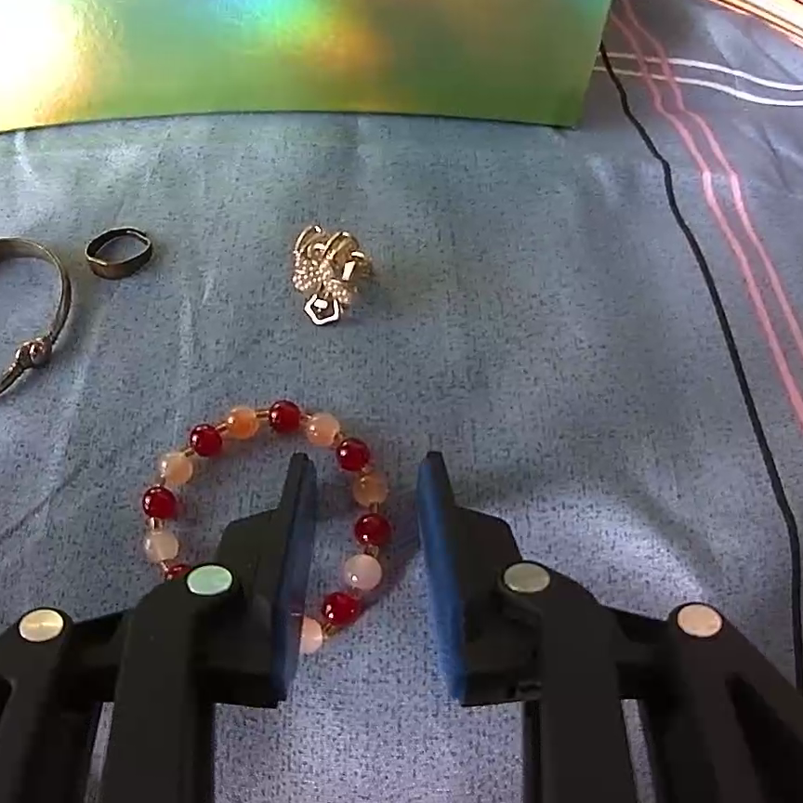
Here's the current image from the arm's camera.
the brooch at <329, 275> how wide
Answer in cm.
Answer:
2.1 cm.
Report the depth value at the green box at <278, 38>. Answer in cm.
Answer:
18.1 cm.
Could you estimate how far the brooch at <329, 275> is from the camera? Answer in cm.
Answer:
14.8 cm.
